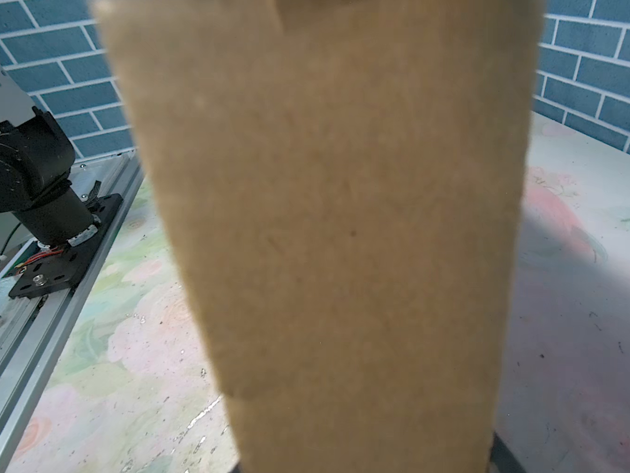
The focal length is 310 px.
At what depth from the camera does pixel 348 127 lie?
1.72 inches

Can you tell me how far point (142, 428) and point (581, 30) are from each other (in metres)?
0.727

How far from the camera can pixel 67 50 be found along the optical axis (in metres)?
0.658

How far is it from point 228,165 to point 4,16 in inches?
32.23

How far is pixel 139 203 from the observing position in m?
0.565

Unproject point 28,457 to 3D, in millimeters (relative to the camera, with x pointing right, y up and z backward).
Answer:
(-211, -156, -277)

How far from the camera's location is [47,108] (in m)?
0.704

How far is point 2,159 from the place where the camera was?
1.308 ft

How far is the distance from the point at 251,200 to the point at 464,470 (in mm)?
64

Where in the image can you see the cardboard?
(341, 220)

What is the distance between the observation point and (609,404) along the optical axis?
0.181 metres

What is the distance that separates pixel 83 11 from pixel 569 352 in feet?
2.751

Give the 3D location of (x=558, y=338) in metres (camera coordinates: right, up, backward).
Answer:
(0.198, -0.078, -0.223)

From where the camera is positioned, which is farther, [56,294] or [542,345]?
[56,294]

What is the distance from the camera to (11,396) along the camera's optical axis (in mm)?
329

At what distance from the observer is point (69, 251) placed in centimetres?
47.8

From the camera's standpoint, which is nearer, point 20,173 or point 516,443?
point 516,443
